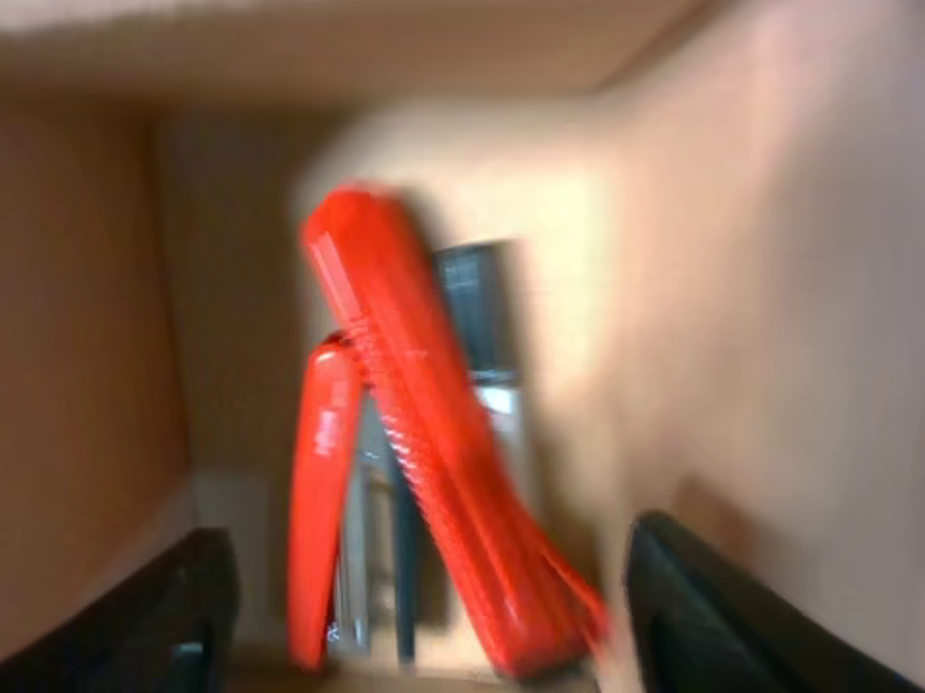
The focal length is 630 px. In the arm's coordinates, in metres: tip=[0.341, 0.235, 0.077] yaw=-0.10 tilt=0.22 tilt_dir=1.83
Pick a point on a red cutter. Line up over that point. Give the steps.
Red cutter: at (536, 613)
Spot straight below the gripper: (447, 419)
Offset right in the picture ≈ 0.025 m
Offset up in the picture ≈ -0.055 m
Picture right, in the arm's axes = (cos(yaw), sin(yaw)) = (cos(-0.10), sin(-0.10)) = (0.995, -0.100)
Picture up, in the arm's axes = (-sin(yaw), cos(yaw)) = (0.100, 0.995)
Move = offset right · picture right + offset up · picture up = 0.025 · (0.995, -0.100) + (-0.055) · (0.100, 0.995) = (0.019, -0.057) m
New position = tip + move = (0.341, 0.235) + (0.019, -0.057) = (0.360, 0.178) m
Length of the move = √(0.019² + (-0.057)²) = 0.060 m
Lined up before the move (within 0.02 m)? 0.060 ≥ 0.02, so no
